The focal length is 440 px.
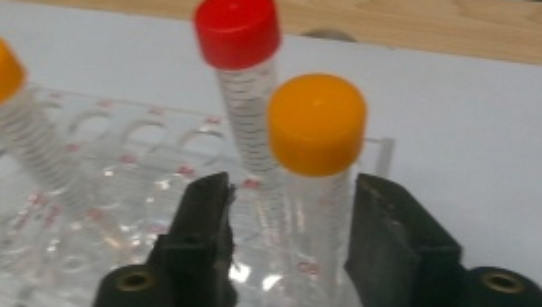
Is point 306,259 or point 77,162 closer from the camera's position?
point 306,259

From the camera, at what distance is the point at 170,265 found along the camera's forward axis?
7.2 cm

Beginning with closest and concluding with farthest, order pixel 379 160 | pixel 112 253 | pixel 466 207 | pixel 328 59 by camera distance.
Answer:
pixel 112 253, pixel 466 207, pixel 379 160, pixel 328 59

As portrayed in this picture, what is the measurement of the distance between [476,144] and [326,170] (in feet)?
0.559

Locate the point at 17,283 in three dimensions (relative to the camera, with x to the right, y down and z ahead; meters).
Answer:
(-0.125, 0.064, 0.204)

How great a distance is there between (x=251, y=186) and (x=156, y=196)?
33 mm

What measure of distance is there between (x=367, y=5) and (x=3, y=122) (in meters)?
0.297

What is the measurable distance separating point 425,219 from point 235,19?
61 millimetres

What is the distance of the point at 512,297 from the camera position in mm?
66

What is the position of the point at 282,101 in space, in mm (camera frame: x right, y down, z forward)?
(2, -11, 94)

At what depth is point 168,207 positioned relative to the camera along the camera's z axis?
0.144m

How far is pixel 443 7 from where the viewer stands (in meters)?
0.344

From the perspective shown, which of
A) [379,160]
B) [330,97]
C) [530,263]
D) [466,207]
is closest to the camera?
[330,97]

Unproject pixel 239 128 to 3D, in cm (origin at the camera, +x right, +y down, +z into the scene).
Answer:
(-1.0, -0.7, 13.2)

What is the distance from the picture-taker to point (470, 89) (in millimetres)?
259

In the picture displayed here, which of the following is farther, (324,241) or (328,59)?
(328,59)

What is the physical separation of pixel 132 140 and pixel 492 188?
0.554 ft

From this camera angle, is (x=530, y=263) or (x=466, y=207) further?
(x=466, y=207)

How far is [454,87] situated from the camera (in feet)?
0.860

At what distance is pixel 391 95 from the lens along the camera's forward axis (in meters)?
0.263

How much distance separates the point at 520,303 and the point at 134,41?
0.312 meters

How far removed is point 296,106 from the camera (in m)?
0.092

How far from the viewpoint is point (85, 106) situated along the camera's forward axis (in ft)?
0.581
